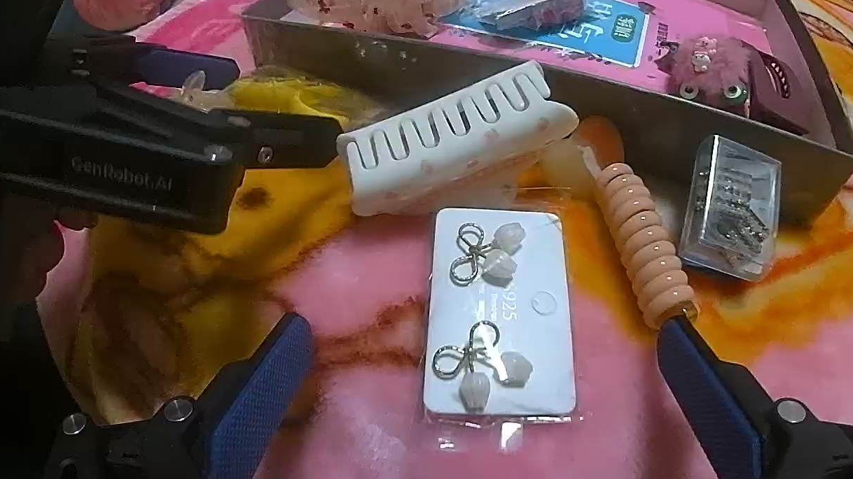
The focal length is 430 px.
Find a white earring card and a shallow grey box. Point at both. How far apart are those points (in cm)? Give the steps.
White earring card: at (529, 304), depth ≈ 11.8 cm
Shallow grey box: at (397, 70), depth ≈ 17.4 cm
Difference in the image plane ≈ 9.8 cm
Depth difference = 17.4 - 11.8 = 5.6 cm
Distance = √(difference in the image plane² + depth difference²) = √(9.8² + 5.6²) = 11.3 cm
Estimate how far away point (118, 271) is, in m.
0.143
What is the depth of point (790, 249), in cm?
14.0
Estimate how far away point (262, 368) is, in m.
0.083
